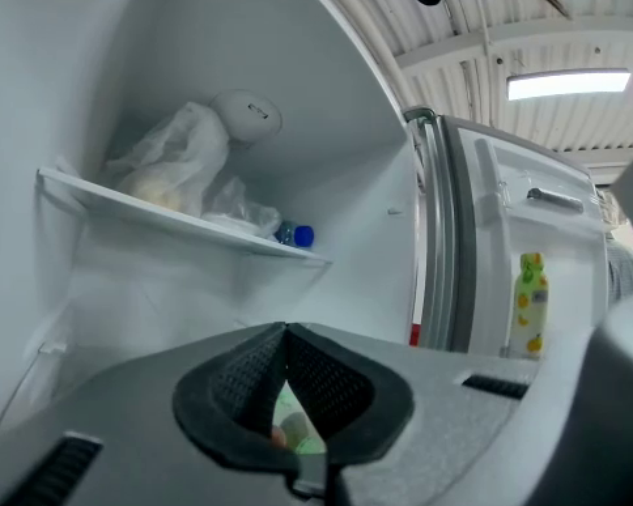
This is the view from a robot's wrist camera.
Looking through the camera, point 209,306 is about 451 millimeters away.
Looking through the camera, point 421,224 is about 297 millimeters away.
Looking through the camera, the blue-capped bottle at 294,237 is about 367 millimeters away.
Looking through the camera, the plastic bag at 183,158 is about 229 millimeters away.
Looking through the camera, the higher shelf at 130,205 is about 123 millimeters away.
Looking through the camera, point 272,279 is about 452 millimeters away.
